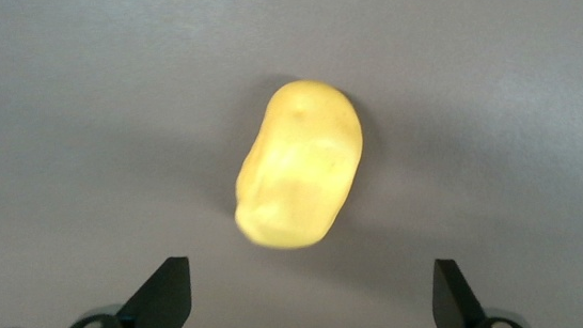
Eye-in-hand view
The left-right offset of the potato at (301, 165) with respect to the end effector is eight millimetres to the left.
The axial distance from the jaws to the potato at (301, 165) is forty millimetres.
